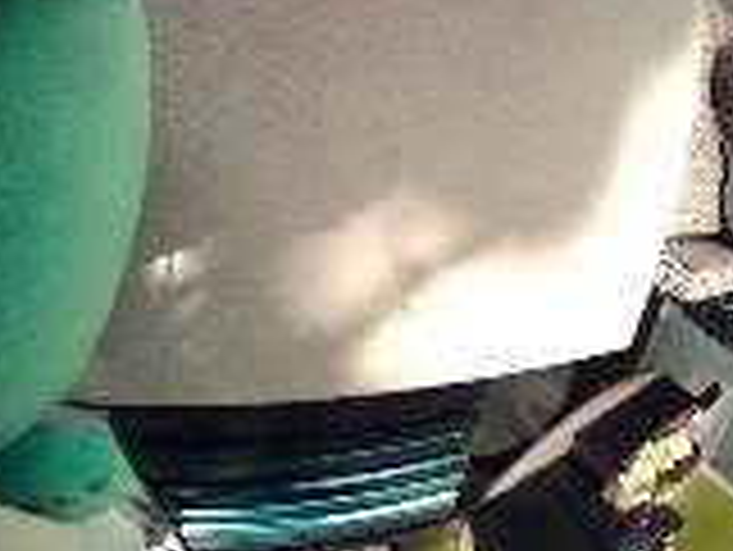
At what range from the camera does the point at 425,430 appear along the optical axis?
217 mm

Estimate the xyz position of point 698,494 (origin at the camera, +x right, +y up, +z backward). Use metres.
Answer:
(1.518, -1.106, -0.943)

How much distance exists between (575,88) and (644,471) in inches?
34.20

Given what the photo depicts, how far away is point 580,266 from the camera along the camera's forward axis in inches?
5.64

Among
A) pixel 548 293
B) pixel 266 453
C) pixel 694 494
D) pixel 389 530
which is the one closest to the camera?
pixel 548 293

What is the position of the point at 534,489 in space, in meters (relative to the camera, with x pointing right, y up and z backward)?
(0.383, -0.529, -0.676)

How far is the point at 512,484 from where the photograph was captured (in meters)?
0.711

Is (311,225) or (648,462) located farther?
(648,462)

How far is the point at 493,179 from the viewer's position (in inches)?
4.66

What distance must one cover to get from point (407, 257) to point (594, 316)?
118 millimetres

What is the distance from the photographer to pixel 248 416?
0.607ft

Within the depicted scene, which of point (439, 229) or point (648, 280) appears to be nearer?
point (439, 229)

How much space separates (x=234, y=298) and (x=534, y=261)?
4.76 inches

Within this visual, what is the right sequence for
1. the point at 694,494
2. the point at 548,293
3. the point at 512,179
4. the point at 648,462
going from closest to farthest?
1. the point at 512,179
2. the point at 548,293
3. the point at 648,462
4. the point at 694,494

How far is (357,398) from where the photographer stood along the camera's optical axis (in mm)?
194

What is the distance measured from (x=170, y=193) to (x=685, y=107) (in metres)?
0.241

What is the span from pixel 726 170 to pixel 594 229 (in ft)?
2.981

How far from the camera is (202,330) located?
0.119 m

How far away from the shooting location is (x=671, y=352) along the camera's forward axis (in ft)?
4.300

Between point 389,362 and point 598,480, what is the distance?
839mm

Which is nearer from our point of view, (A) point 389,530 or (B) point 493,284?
(B) point 493,284

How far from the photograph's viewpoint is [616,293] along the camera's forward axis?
15.7 cm

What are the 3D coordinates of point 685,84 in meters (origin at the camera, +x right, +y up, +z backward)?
(0.165, 0.106, -0.114)
